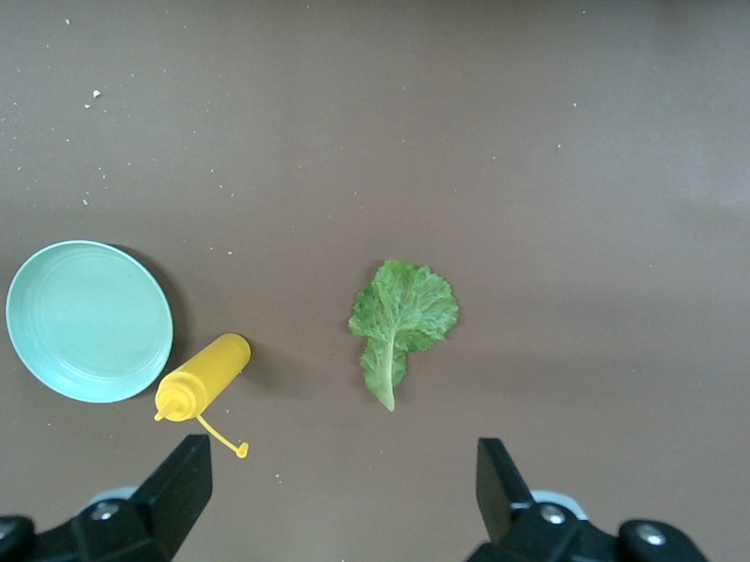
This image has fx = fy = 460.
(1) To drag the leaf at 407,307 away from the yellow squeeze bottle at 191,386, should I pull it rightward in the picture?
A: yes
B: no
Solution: A
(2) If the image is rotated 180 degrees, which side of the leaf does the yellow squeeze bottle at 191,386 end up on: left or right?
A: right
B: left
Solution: A
